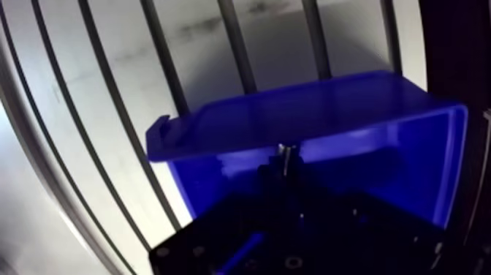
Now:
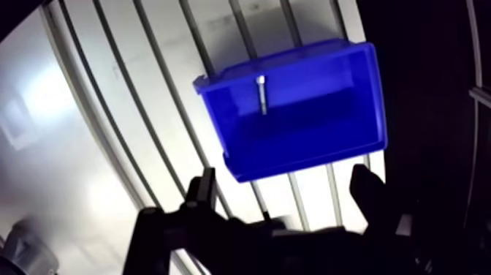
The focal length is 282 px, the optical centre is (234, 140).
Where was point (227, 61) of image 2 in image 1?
[208, 93]
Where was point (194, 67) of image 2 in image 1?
[158, 98]
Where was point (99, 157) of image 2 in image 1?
[47, 198]
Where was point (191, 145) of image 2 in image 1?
[157, 201]
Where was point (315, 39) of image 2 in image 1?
[352, 70]
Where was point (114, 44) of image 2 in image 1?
[54, 55]
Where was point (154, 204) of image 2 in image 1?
[117, 255]
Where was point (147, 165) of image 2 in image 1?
[104, 215]
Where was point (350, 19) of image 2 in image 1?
[409, 42]
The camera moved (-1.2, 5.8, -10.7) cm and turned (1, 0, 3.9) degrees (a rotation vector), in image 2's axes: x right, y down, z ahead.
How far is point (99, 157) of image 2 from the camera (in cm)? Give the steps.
Match in image 1: (47, 198)
Lens distortion: too large to triangulate
Estimated depth: about 36.0 cm
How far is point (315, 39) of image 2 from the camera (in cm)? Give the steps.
Match in image 1: (352, 70)
Lens distortion: too large to triangulate
Estimated depth: about 27.4 cm
